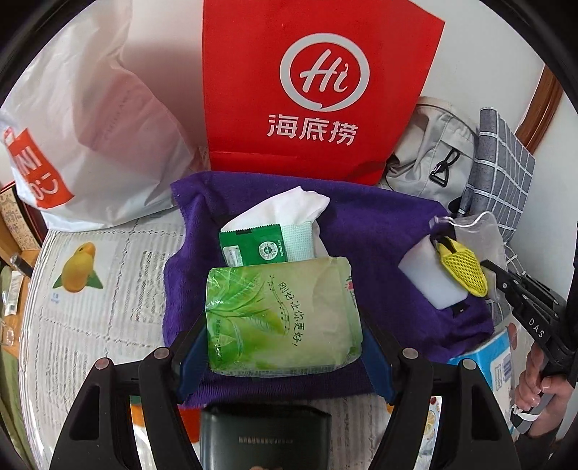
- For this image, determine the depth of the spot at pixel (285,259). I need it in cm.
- 18.9 cm
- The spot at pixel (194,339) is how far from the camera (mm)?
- 84 mm
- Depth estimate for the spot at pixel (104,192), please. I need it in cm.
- 15.2 cm
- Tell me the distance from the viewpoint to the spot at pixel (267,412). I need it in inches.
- 4.1 in
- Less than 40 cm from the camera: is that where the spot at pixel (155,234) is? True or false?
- true
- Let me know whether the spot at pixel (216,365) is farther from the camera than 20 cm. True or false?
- false
